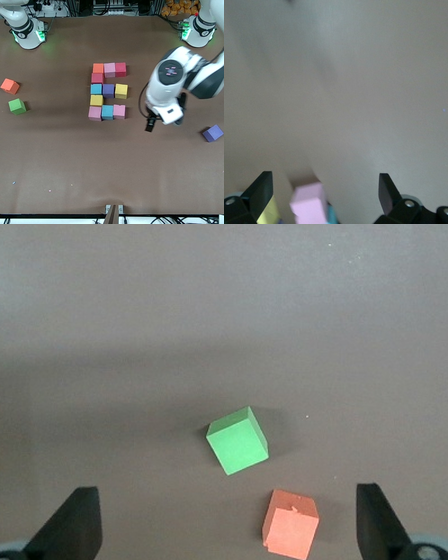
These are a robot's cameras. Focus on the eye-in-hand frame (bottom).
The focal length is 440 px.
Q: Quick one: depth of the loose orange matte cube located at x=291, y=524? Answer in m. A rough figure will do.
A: about 0.57 m
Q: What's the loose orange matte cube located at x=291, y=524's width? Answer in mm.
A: about 71 mm
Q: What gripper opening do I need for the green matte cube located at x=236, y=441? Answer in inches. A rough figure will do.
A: about 3 in
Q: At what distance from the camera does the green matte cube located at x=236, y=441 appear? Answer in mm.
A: about 558 mm
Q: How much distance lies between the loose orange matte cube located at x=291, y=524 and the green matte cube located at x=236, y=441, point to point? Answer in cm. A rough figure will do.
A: about 13 cm
